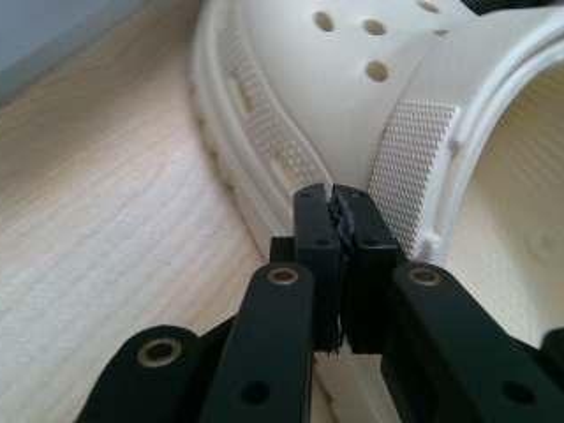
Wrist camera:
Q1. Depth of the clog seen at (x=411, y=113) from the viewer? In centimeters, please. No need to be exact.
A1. The depth is 10 cm.

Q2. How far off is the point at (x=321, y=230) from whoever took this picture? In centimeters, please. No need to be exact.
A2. Close to 9 cm.

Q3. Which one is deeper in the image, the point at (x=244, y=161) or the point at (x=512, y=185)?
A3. My answer is the point at (x=512, y=185).

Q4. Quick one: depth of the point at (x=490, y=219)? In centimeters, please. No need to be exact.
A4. Somewhere near 18 cm.

